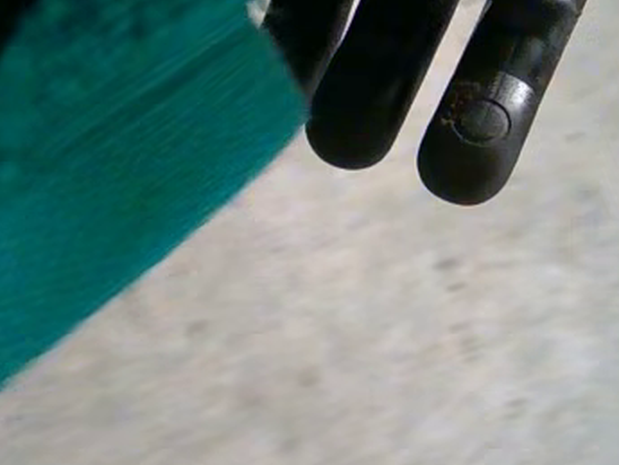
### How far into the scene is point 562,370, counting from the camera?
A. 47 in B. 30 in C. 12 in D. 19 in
B

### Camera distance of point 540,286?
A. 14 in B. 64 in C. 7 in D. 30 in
D

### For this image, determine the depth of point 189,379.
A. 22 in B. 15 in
A

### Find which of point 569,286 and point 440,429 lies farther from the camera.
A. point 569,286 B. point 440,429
A

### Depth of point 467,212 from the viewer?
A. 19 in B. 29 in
B

